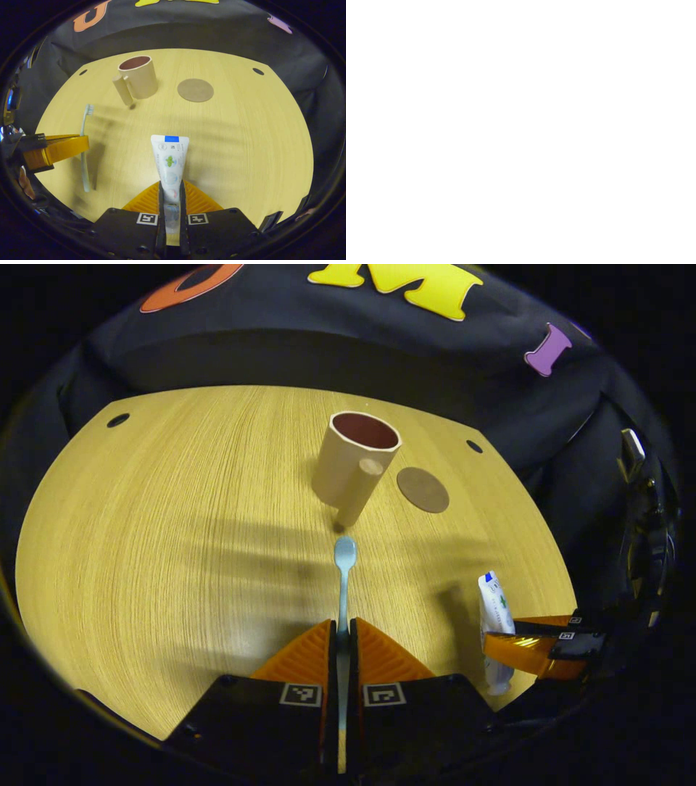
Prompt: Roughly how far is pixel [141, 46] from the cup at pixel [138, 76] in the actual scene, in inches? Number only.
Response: 15.4

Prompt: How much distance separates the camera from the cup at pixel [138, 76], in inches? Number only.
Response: 8.0

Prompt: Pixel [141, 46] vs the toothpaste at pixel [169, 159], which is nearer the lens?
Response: toothpaste at pixel [169, 159]

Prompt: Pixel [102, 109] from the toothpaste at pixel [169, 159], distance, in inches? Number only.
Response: 8.8

